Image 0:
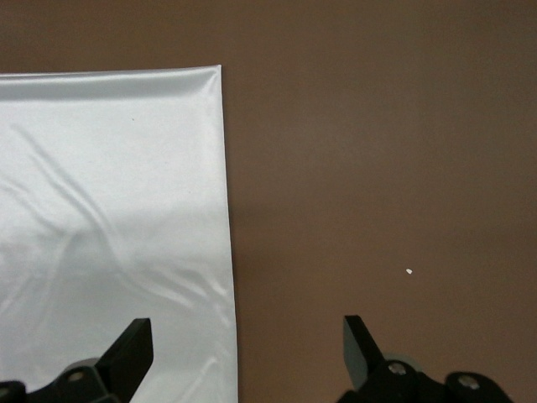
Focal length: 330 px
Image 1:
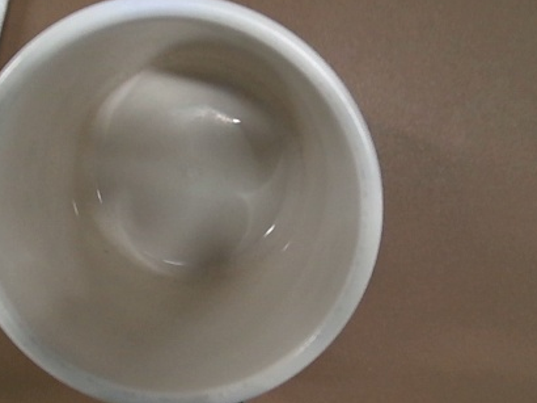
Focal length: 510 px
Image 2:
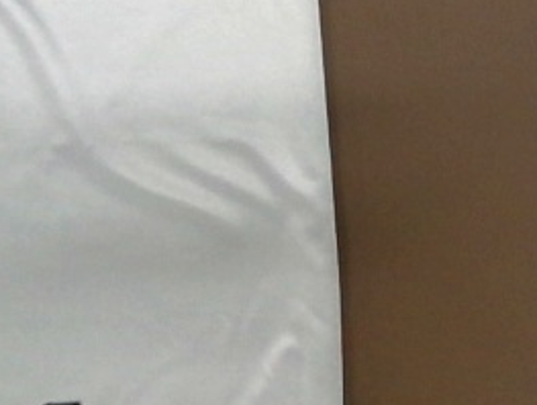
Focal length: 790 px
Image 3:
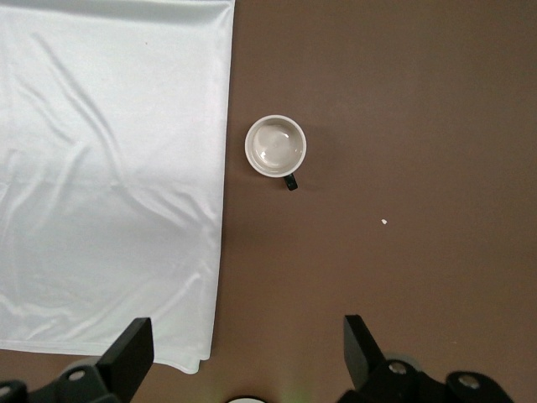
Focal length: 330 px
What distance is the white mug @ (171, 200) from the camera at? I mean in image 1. about 19 cm
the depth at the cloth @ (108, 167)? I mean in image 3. about 60 cm
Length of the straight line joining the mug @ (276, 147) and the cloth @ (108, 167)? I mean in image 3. about 31 cm
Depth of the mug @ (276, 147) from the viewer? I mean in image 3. about 58 cm
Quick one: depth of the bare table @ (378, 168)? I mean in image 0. about 54 cm
